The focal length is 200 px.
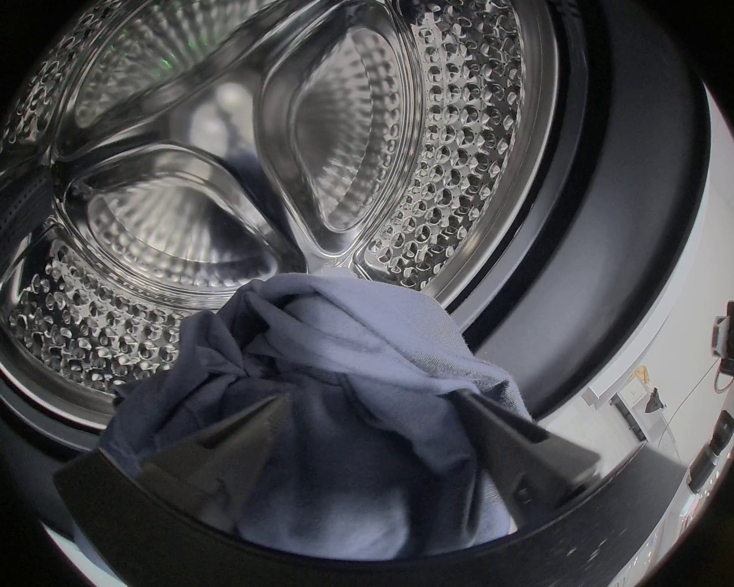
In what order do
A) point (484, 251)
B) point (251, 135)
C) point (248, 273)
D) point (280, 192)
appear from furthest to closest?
point (248, 273), point (280, 192), point (251, 135), point (484, 251)

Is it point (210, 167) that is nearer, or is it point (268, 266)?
point (210, 167)

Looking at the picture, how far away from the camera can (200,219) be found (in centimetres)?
19.2

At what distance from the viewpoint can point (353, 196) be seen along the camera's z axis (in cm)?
30.3

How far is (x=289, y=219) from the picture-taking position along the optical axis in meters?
0.247

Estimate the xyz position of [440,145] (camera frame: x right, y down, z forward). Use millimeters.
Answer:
(105, -205, 227)

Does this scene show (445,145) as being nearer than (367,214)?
Yes

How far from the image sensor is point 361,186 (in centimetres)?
30.1

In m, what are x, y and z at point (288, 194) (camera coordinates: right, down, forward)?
(-0.096, -0.122, 0.223)

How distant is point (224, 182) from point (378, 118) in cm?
22.9

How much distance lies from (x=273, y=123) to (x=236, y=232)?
14.3 cm

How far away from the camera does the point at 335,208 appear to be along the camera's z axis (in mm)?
289

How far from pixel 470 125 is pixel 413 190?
126mm

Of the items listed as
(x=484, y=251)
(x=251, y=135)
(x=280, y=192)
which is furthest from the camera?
(x=280, y=192)

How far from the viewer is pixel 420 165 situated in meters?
0.266

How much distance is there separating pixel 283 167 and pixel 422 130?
20.8cm

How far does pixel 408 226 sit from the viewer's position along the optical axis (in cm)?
28.8

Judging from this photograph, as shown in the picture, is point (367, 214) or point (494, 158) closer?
point (494, 158)

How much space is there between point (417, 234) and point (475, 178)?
108 mm

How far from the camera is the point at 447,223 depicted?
24.1cm

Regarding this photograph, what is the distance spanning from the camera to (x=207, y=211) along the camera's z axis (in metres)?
0.191

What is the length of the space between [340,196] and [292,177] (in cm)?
8.8

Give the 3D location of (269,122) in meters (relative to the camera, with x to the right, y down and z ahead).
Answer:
(-0.101, -0.179, 0.157)
